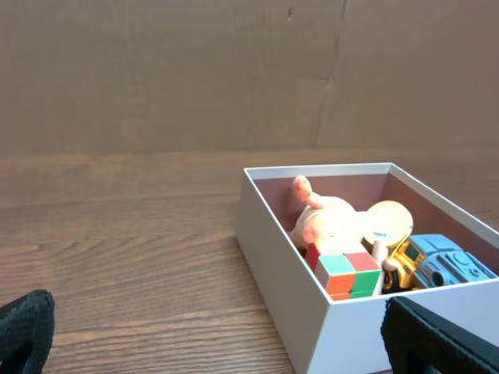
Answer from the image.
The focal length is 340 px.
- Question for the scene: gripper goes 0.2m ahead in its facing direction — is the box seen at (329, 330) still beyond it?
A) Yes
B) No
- B
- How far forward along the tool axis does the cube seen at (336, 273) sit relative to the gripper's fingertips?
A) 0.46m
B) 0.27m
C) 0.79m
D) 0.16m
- D
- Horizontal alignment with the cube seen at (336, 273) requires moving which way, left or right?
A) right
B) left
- A
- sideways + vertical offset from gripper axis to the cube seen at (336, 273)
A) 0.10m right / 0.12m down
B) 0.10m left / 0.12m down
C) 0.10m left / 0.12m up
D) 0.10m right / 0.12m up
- A
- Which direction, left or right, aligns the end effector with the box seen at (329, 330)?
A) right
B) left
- A
